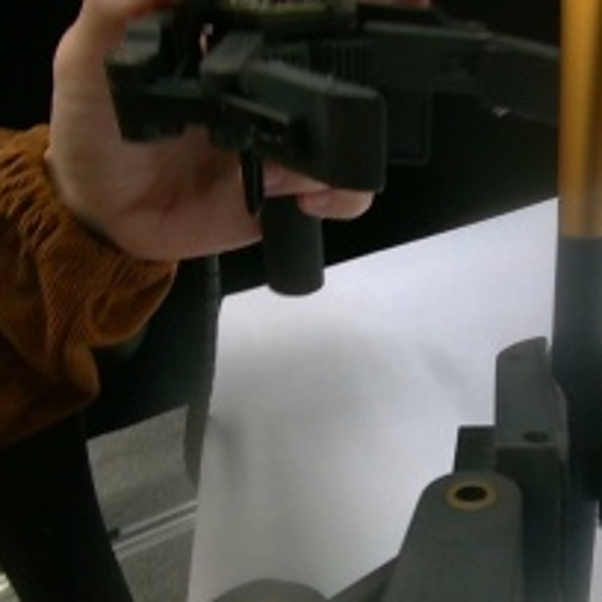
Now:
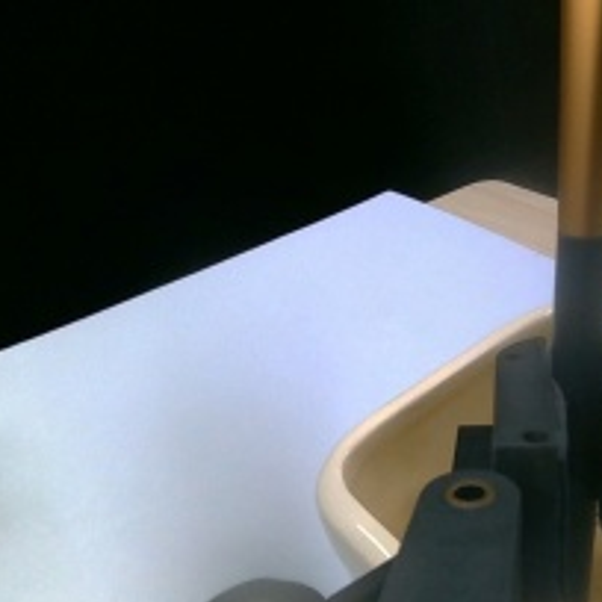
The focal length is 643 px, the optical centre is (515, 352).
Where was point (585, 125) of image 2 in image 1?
moved
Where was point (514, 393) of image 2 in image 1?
on the gripper
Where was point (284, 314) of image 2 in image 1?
out of view
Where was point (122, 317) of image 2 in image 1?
[540, 213]
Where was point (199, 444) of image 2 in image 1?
out of view
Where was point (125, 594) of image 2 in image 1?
out of view
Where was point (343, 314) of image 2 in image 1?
out of view
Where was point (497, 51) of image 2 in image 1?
out of view
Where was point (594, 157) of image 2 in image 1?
on the gripper
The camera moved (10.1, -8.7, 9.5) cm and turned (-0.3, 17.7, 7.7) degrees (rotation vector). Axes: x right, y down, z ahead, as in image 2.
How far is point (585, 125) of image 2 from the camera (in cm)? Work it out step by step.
Match in image 1: it moved, so can't triangulate
Estimated depth ~ 8.0 cm
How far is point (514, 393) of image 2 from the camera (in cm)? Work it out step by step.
Match in image 1: it moves with the camera, so can't triangulate
Estimated depth ~ 9.0 cm
